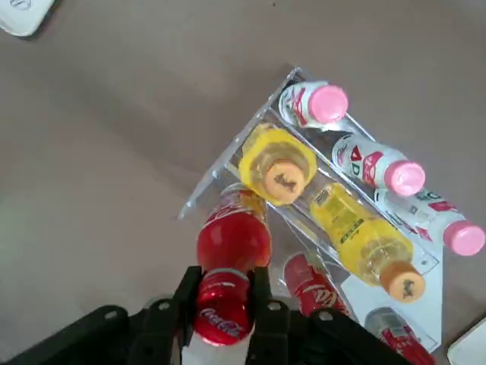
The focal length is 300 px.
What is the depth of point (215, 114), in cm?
49.9
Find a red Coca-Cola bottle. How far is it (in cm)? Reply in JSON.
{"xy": [233, 241], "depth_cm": 17.2}
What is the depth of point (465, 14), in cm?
45.7
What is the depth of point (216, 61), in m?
0.48
